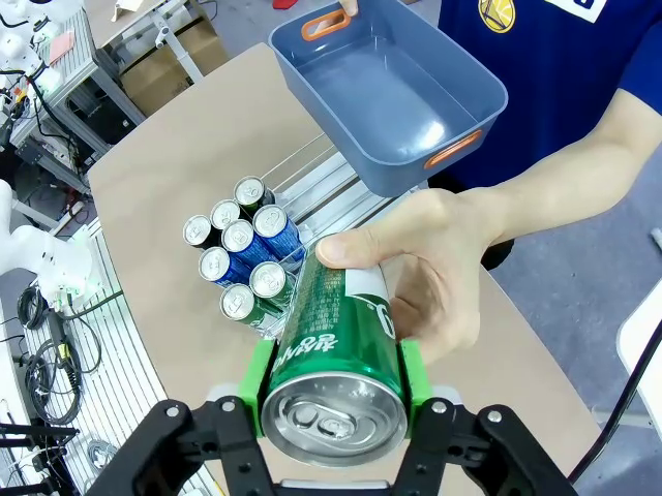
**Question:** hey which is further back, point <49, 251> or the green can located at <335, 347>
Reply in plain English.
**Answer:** Point <49, 251>, I'd say.

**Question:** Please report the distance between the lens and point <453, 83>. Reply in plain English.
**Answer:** I'd say 17.2 inches.

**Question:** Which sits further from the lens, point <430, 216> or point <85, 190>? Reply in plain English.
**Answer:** That's point <85, 190>.

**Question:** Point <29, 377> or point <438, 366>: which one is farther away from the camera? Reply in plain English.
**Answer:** I think point <29, 377>.

